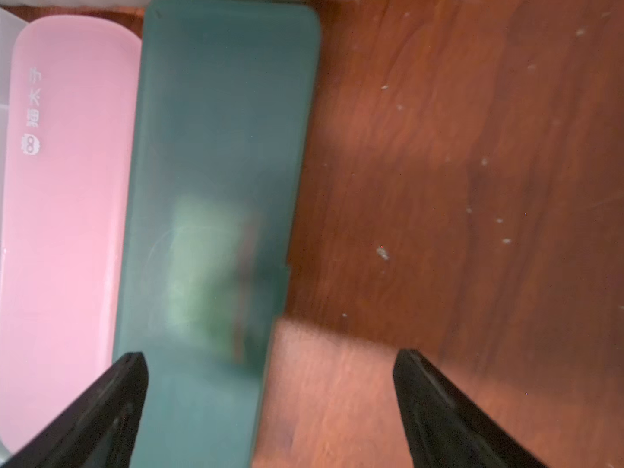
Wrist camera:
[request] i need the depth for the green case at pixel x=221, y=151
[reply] 112 mm
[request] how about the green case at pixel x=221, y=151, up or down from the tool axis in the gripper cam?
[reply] up
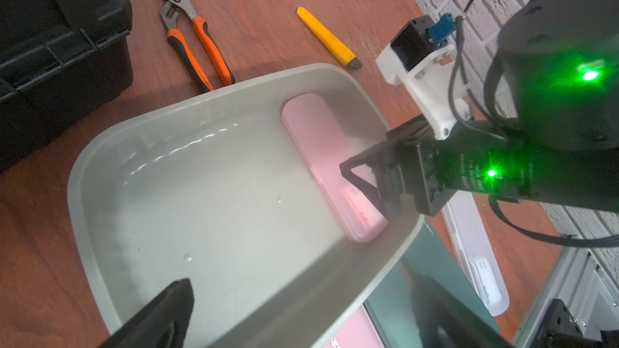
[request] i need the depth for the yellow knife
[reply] 443 mm
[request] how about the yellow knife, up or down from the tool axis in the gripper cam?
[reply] up
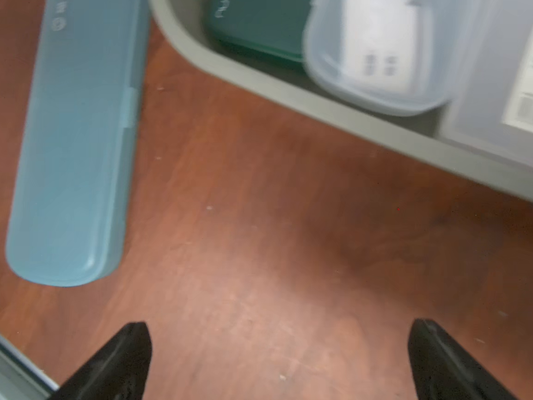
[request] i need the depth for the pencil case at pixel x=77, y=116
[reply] 209 mm
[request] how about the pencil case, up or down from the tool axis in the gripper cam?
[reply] up
